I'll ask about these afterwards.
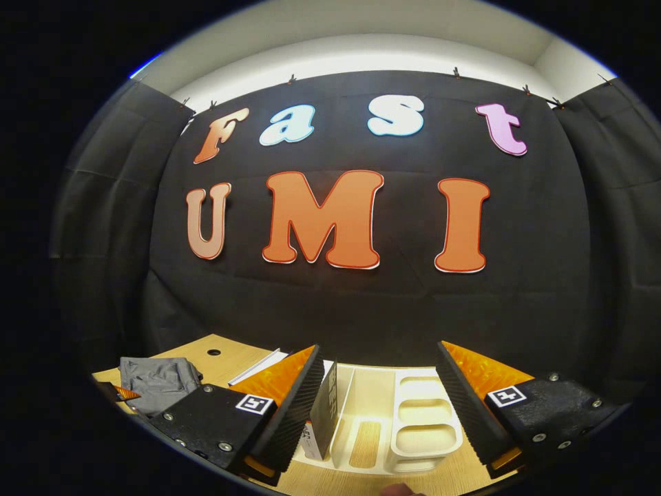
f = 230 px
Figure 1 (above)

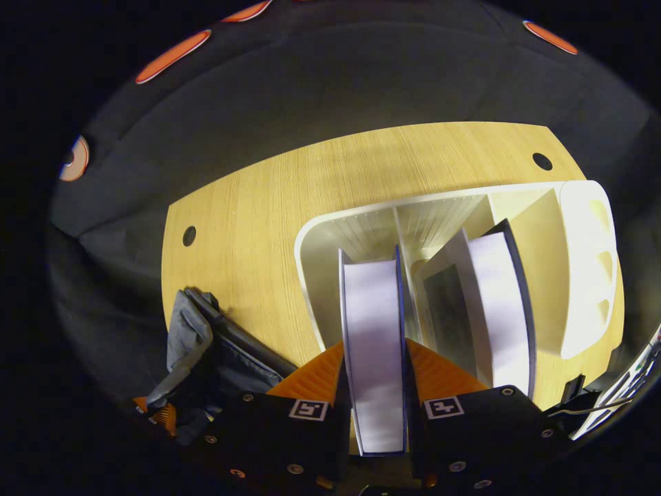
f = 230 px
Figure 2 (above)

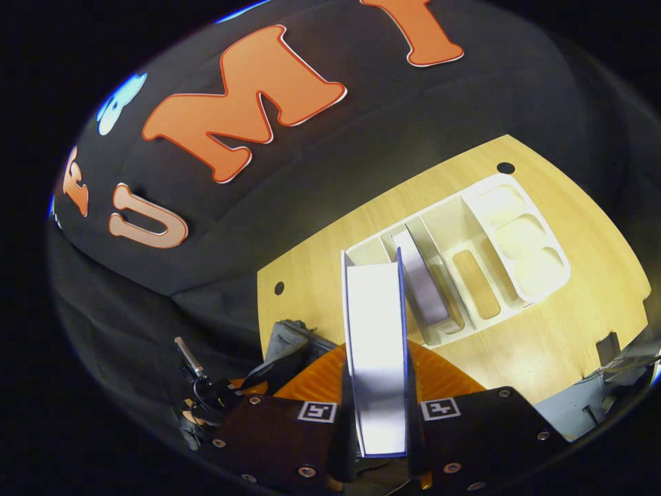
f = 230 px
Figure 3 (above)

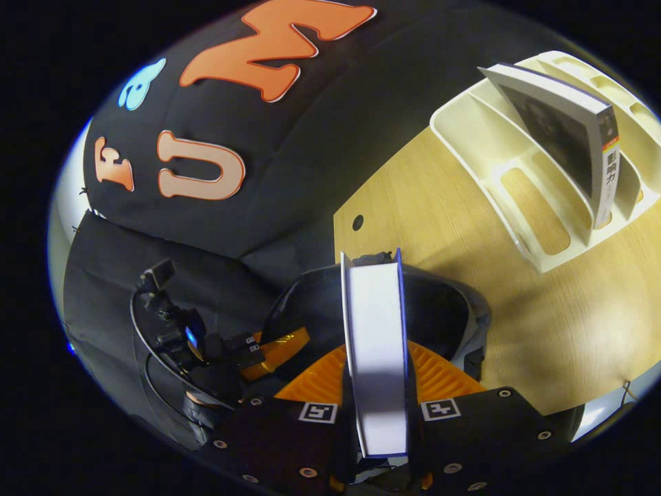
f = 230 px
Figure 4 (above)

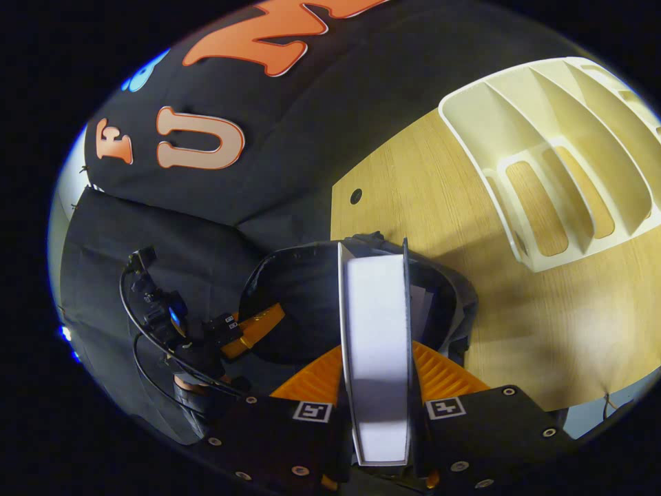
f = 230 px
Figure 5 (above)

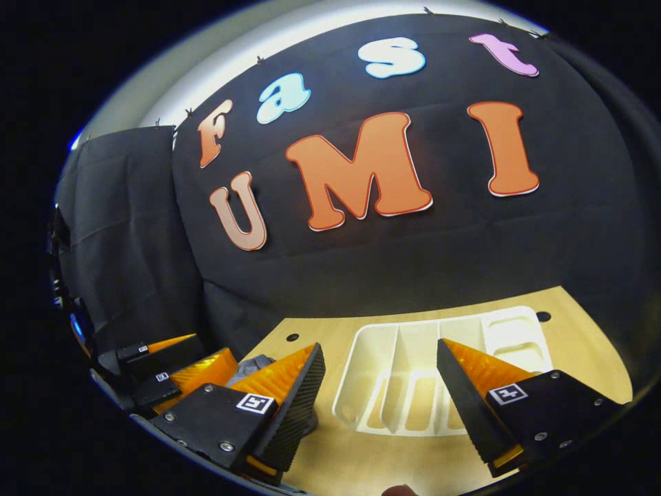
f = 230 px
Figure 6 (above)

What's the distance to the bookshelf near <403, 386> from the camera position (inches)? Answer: Around 14.9 in
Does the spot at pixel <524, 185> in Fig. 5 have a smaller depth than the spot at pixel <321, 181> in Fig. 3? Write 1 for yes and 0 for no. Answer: 1
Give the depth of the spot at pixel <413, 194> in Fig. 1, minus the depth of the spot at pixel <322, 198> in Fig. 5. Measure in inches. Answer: -14.8 in
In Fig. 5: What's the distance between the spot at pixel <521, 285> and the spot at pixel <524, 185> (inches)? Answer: Around 7.2 in
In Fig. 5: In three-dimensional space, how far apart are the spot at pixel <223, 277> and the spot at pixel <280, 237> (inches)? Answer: Around 14.2 in
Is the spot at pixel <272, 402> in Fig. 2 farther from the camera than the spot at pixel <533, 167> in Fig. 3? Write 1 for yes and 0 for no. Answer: 0
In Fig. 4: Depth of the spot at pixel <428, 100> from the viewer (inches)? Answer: Around 16.3 in
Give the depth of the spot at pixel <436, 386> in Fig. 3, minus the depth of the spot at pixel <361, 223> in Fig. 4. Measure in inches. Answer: -24.8 in
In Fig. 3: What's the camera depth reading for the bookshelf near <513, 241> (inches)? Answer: Around 9.9 in
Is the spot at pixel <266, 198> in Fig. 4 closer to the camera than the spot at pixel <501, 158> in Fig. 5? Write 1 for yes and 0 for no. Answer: 0
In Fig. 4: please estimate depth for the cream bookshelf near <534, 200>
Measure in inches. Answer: Around 9.2 in
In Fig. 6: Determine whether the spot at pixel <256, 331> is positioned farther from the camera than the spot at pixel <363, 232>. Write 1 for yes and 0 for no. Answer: 1
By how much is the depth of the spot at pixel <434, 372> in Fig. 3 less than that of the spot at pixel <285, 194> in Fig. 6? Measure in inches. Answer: 22.9 in
